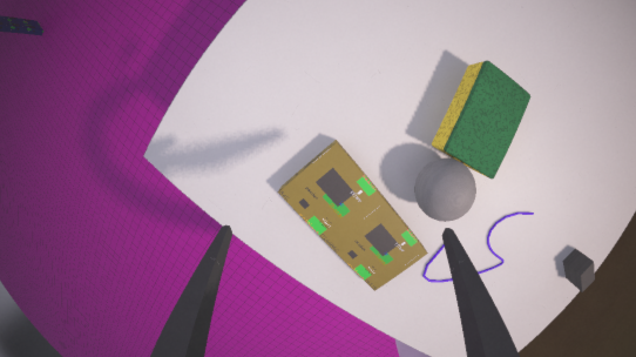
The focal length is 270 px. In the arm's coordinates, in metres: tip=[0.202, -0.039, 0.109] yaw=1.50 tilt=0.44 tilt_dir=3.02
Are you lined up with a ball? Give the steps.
Ball: pixel (445, 189)
Where the gripper would land: (335, 177)
Error right in the image ≈ 0.087 m
Error up in the image ≈ -0.001 m
Image right, in the arm's axes = (cos(yaw), sin(yaw)) = (cos(1.50), sin(1.50)) = (0.071, 0.997)
Image up, in the arm's axes = (-sin(yaw), cos(yaw)) = (-0.997, 0.071)
Move = error right × image right + error up × image up = 0.087 × (0.071, 0.997) + (-0.001) × (-0.997, 0.071) = (0.007, 0.087) m
Target = tip + move = (0.202, -0.039) + (0.007, 0.087) = (0.209, 0.048) m
Distance to move = √(0.007² + 0.087²) = 0.087 m
Lined up (within 0.02 m)? 0.087 ≥ 0.02, so no
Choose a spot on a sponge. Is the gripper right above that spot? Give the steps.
Sponge: pixel (482, 119)
Where the gripper would land: (335, 177)
Error right in the image ≈ 0.125 m
Error up in the image ≈ 0.057 m
Image right, in the arm's axes = (cos(yaw), sin(yaw)) = (cos(1.50), sin(1.50)) = (0.071, 0.997)
Image up, in the arm's axes = (-sin(yaw), cos(yaw)) = (-0.997, 0.071)
Move = error right × image right + error up × image up = 0.125 × (0.071, 0.997) + 0.057 × (-0.997, 0.071) = (-0.048, 0.129) m
Target = tip + move = (0.202, -0.039) + (-0.048, 0.129) = (0.154, 0.090) m
Distance to move = √((-0.048)² + 0.129²) = 0.138 m
Lined up (within 0.02 m)? 0.138 ≥ 0.02, so no
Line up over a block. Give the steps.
Block: pixel (579, 269)
Where the gripper would land: (335, 177)
Error right in the image ≈ 0.345 m
Error up in the image ≈ -0.124 m
Image right, in the arm's axes = (cos(yaw), sin(yaw)) = (cos(1.50), sin(1.50)) = (0.071, 0.997)
Image up, in the arm's axes = (-sin(yaw), cos(yaw)) = (-0.997, 0.071)
Move = error right × image right + error up × image up = 0.345 × (0.071, 0.997) + (-0.124) × (-0.997, 0.071) = (0.148, 0.335) m
Target = tip + move = (0.202, -0.039) + (0.148, 0.335) = (0.350, 0.296) m
Distance to move = √(0.148² + 0.335²) = 0.366 m
Lined up to begin with (within 0.02 m)? 0.366 ≥ 0.02, so no
